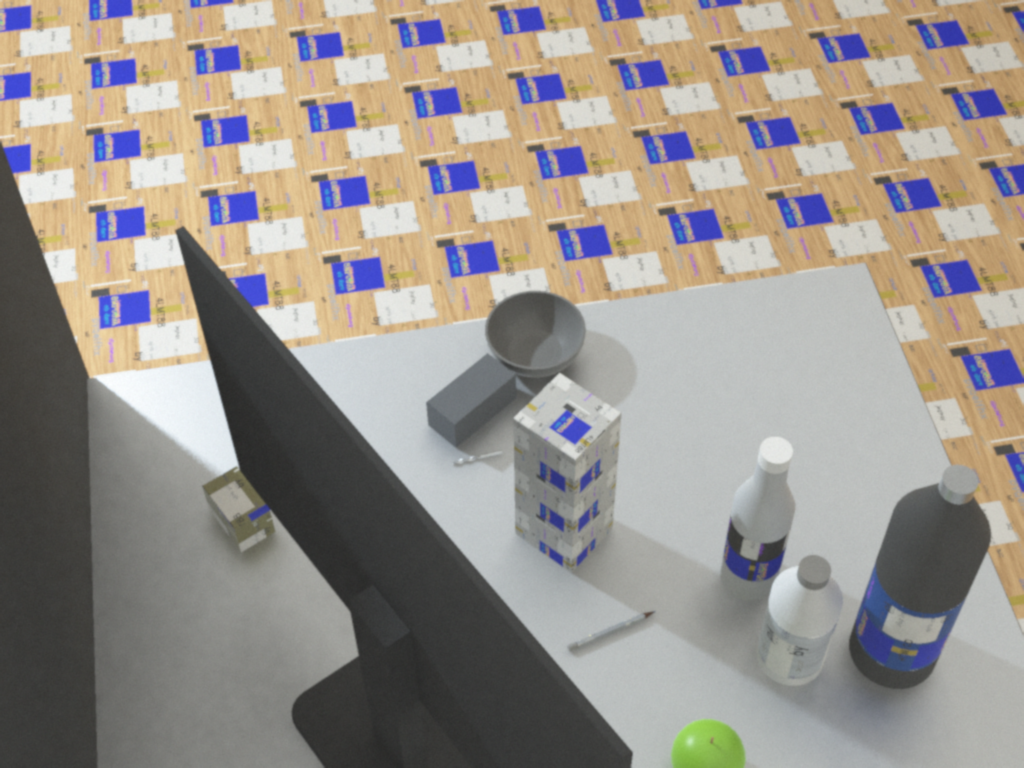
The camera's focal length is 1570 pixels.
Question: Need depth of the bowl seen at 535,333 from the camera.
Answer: Estimated at 182 centimetres.

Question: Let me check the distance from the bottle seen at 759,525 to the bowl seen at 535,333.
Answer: 43 centimetres or so.

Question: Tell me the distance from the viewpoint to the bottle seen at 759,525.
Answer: The bottle seen at 759,525 sits about 150 centimetres away.

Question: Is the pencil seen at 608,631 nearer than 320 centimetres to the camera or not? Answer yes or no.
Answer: yes

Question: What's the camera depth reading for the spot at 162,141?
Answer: The spot at 162,141 sits about 308 centimetres away.

